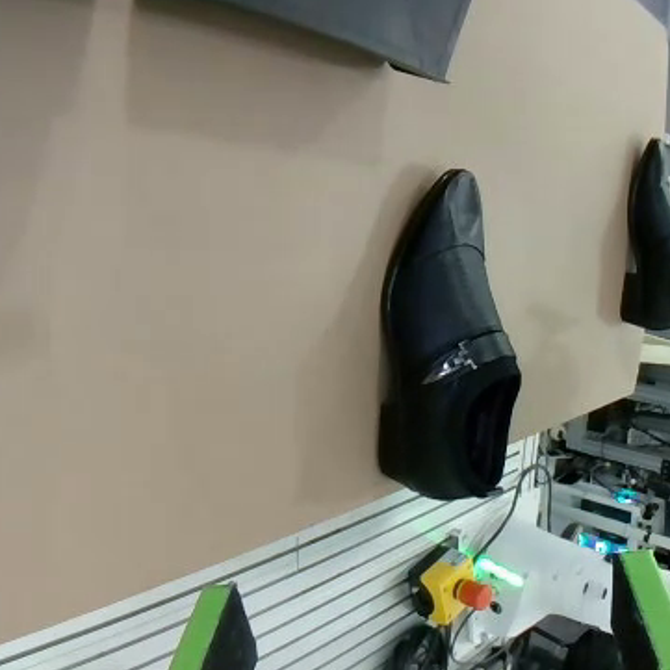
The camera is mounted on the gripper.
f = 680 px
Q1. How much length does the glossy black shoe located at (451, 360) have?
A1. I'd guess 265 millimetres.

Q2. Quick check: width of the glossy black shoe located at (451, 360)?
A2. Maybe 96 millimetres.

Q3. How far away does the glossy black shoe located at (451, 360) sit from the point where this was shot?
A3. The camera is 509 millimetres from the glossy black shoe located at (451, 360).

